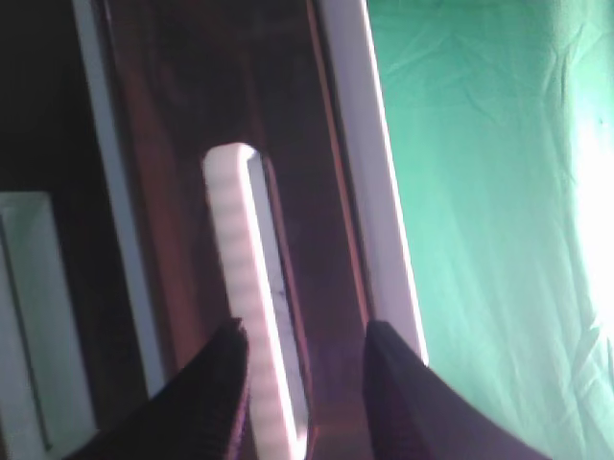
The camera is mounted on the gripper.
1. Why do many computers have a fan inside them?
A fan moves air over hot parts such as the processor so they don't overheat.
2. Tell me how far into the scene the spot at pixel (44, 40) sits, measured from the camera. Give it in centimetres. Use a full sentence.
Measured from the camera, the spot at pixel (44, 40) is 20.4 centimetres away.
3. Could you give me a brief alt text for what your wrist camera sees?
Gripper near a pale bar on a dark panel
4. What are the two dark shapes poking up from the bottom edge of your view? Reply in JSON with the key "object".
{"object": "gripper fingers"}
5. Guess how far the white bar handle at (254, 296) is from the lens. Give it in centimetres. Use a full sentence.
Seen from the camera, the white bar handle at (254, 296) lies at a depth of 15.9 centimetres.
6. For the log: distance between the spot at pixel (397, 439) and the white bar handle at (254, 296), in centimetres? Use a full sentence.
The segment joining the spot at pixel (397, 439) and the white bar handle at (254, 296) has a length of 9.1 centimetres.
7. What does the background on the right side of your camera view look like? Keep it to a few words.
Wrinkled green sheet, brightly lit
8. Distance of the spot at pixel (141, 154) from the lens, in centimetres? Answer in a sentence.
The distance from the camera to the spot at pixel (141, 154) comes out to 18.7 centimetres.
